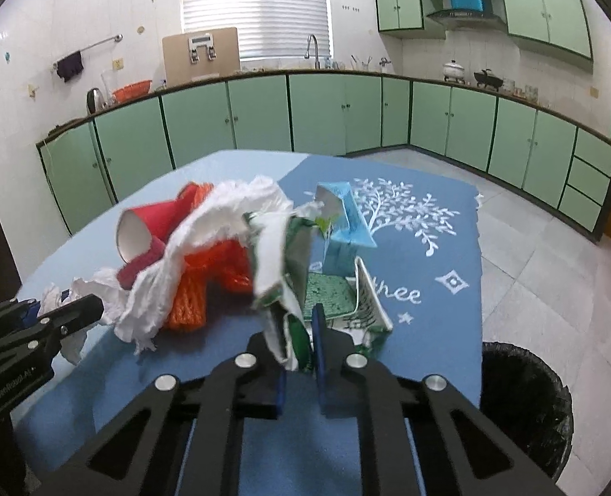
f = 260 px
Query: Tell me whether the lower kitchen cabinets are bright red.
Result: No, the lower kitchen cabinets are green.
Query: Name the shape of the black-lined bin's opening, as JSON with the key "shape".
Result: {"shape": "round"}
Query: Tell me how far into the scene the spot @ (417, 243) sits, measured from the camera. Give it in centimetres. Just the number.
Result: 25
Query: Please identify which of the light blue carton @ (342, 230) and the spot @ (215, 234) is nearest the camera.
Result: spot @ (215, 234)
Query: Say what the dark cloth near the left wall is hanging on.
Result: The dark cloth is hanging on a metal rail mounted on the wall.
